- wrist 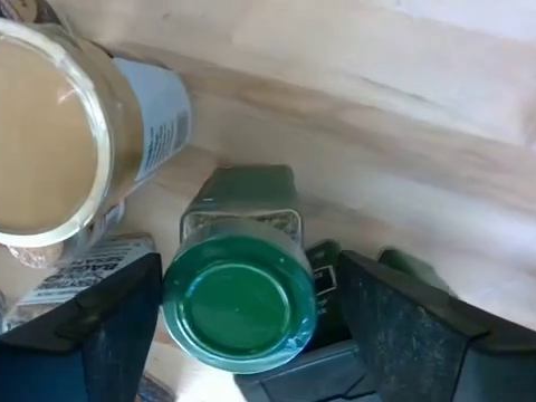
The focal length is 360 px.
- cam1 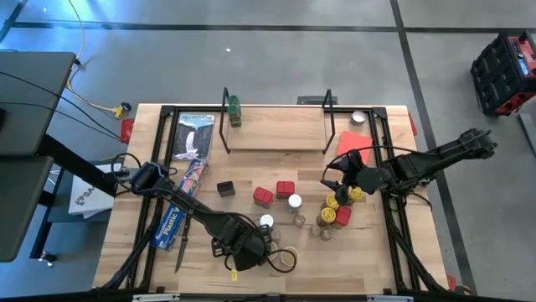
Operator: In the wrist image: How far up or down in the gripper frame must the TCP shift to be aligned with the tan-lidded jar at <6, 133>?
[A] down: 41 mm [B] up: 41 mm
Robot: [B]
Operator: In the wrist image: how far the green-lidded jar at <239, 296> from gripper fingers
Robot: 19 mm
